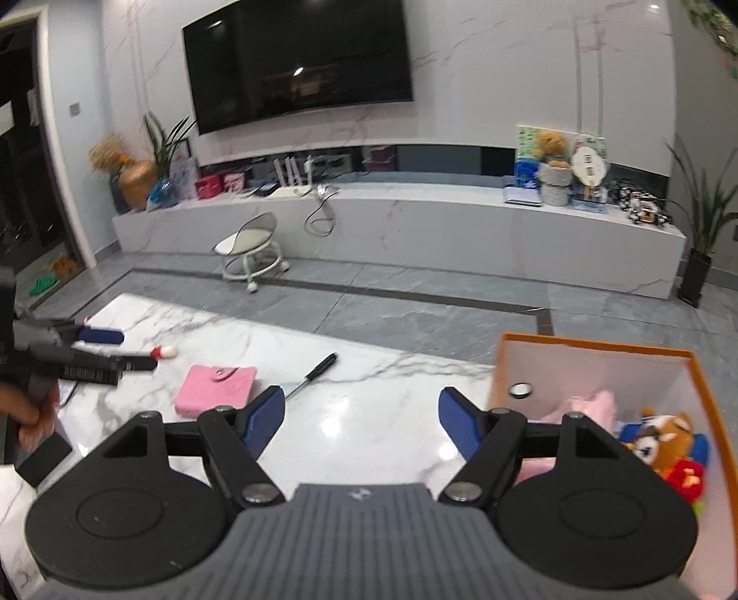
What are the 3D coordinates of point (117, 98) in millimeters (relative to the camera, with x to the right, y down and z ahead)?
(-1863, -1615, 1741)

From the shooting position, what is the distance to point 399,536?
4.7cm

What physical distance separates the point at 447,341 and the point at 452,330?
5.6 cm

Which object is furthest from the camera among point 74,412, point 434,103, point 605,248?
point 434,103

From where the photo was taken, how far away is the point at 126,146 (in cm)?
198.2

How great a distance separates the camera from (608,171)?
1.155 meters

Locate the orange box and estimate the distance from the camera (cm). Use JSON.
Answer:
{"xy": [595, 349], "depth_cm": 25.6}

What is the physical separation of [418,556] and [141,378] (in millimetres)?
541

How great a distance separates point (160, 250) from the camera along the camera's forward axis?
205.1 centimetres

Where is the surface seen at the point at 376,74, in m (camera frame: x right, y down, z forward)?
(0.052, -0.977, 1.190)

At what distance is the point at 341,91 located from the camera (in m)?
1.281

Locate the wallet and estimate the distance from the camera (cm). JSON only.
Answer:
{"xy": [216, 387], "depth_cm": 39.6}

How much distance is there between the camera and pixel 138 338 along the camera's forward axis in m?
0.542

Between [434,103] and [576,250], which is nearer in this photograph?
[576,250]

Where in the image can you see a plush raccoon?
(664, 445)

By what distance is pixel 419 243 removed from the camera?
1.407 m

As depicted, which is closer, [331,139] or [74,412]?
[74,412]

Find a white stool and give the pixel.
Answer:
[252, 254]

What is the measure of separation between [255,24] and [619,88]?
5.421 feet

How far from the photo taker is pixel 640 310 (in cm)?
105.4

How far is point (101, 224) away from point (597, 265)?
328.6cm
